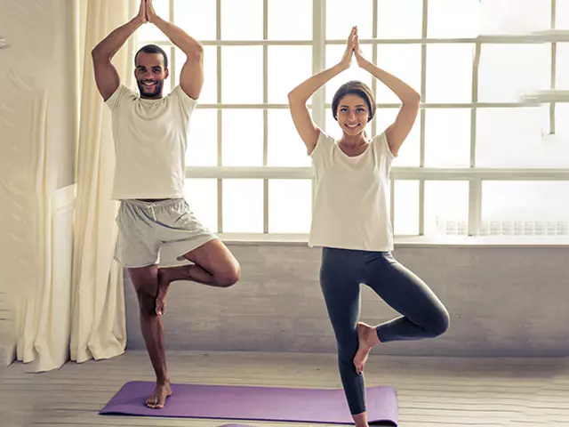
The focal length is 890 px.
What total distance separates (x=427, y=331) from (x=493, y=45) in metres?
2.03

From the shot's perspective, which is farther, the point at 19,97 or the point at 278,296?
the point at 278,296

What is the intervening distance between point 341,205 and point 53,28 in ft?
5.03

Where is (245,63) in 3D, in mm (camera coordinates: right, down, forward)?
(-221, -856, 5094)

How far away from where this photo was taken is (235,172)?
5020mm

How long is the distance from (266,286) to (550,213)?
1.64m

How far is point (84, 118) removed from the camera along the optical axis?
473 centimetres

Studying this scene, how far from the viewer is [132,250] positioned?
13.2ft

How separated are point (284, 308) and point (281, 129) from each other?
1027 millimetres

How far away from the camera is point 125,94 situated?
4.02 m

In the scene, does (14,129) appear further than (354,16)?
No

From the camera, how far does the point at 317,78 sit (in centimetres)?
373

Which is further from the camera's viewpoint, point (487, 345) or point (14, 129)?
point (487, 345)

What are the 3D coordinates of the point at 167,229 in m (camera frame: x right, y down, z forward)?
(-0.52, 0.07, 3.96)

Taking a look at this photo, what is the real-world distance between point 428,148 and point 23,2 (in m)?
2.68

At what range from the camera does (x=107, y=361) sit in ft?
15.8

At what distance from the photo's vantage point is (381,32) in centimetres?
498

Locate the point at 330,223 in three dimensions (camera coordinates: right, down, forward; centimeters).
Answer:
(19, 4, 364)

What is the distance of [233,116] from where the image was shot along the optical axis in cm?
513

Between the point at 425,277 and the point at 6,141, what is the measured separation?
2.55m

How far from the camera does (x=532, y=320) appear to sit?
15.9ft
